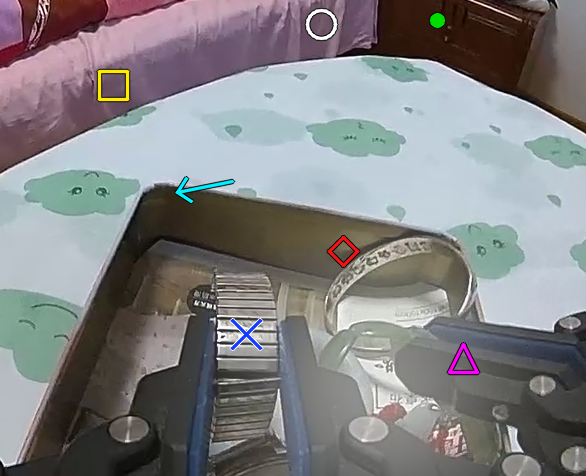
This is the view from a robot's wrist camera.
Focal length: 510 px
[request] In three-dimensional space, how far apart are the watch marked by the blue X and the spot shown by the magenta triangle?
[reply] approx 0.062 m
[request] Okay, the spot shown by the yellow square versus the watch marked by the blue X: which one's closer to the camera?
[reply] Closer: the watch marked by the blue X
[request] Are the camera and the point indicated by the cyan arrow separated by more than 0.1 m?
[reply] Yep
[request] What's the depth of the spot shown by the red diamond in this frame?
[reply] Around 0.242 m.
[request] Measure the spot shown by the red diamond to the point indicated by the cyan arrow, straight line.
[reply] About 0.083 m, straight-line.
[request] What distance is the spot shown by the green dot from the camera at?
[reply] It's 1.475 m away.
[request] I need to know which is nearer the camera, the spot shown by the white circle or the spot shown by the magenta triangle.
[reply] Closer: the spot shown by the magenta triangle
